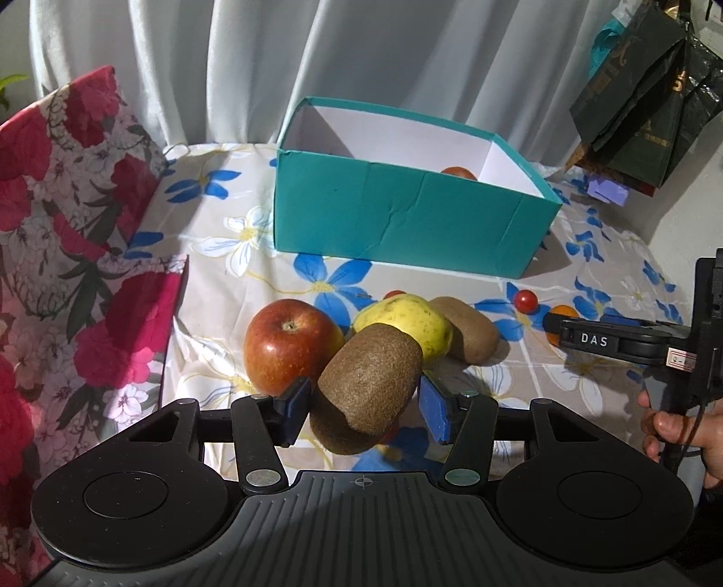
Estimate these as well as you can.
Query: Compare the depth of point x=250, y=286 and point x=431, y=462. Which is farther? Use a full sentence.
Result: Of point x=250, y=286 and point x=431, y=462, the one farther from the camera is point x=250, y=286.
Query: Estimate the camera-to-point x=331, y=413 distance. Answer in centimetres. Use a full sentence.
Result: In this image, the depth of point x=331, y=413 is roughly 13 cm.
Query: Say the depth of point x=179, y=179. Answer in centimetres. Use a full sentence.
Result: Looking through the camera, point x=179, y=179 is about 40 cm away.
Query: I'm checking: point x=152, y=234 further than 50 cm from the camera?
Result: No.
